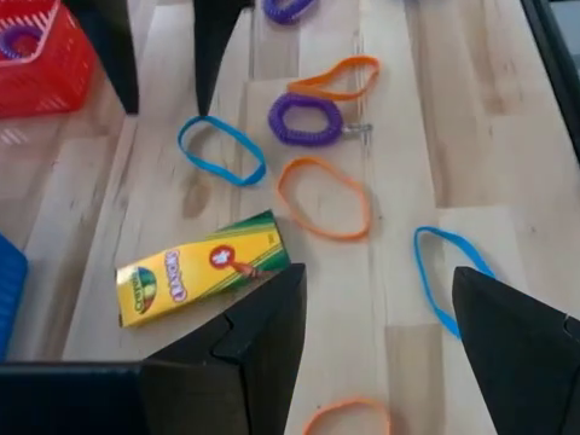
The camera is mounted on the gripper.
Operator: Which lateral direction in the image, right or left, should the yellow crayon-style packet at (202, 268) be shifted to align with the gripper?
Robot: right
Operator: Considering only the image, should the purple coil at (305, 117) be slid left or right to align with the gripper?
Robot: right
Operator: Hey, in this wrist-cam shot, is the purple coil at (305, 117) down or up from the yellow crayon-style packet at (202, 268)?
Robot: up
